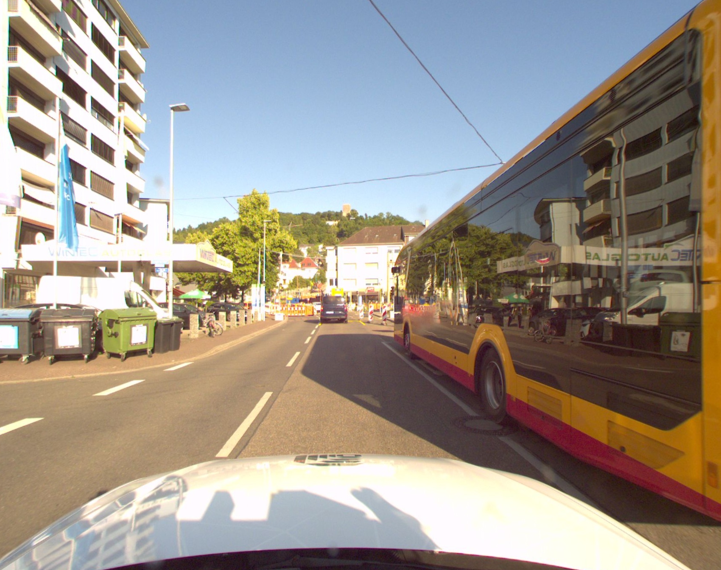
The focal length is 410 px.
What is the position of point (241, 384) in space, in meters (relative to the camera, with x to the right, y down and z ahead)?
(-2.27, 1.83, 7.44)

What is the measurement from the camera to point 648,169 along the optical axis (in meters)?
3.07

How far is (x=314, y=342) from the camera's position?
51.1 ft

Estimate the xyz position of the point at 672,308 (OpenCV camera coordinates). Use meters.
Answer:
(1.75, 0.14, 2.53)

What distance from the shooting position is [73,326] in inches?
401

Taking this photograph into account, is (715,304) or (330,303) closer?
(715,304)

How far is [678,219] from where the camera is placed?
5.18 meters

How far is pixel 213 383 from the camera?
749cm

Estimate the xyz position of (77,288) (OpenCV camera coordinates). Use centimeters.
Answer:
(-1059, 14, 1435)

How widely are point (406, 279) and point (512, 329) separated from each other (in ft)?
22.7

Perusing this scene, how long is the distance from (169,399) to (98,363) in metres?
5.93

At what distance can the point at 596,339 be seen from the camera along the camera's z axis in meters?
3.22

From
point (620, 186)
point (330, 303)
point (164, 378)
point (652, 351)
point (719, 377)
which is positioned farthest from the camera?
point (330, 303)

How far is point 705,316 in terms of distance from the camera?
7.72 feet

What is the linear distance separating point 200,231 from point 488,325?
6577 cm

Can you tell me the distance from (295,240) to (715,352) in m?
47.3

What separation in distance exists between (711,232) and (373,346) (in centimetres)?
1214

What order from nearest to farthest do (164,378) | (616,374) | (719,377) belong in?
(719,377), (616,374), (164,378)

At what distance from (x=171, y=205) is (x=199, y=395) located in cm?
949

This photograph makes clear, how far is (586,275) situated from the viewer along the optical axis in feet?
12.4

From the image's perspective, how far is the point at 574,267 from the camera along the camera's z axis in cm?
363

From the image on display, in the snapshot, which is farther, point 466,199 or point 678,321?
point 466,199

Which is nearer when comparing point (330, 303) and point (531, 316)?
point (531, 316)
